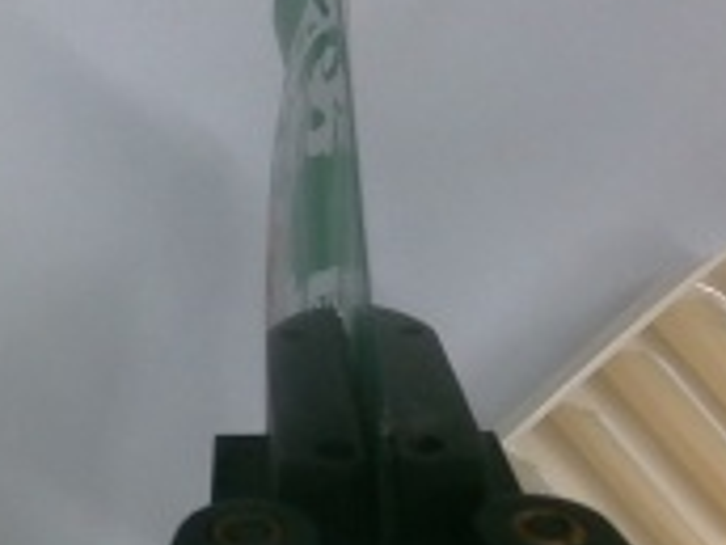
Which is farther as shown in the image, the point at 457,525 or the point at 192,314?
the point at 192,314

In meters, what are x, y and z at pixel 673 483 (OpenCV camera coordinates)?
(0.109, 0.075, 0.334)

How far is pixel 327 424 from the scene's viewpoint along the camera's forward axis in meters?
0.09

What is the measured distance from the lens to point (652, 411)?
33.0 cm

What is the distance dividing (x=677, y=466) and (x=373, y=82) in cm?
17.6

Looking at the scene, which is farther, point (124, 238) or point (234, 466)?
point (124, 238)

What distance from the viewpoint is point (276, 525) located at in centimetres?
7.4

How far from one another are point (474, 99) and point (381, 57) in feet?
0.12

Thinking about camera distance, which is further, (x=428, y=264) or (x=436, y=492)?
(x=428, y=264)

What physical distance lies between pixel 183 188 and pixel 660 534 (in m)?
0.21

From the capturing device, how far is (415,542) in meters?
0.08

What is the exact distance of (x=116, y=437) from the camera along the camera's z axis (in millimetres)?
336

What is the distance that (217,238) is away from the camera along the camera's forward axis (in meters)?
0.34

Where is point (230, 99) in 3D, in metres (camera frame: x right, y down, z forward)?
(-0.050, -0.063, 0.339)

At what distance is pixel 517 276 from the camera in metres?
0.35

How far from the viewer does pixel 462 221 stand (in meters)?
0.35

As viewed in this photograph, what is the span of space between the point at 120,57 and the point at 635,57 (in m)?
0.19

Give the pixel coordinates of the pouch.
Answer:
(322,99)
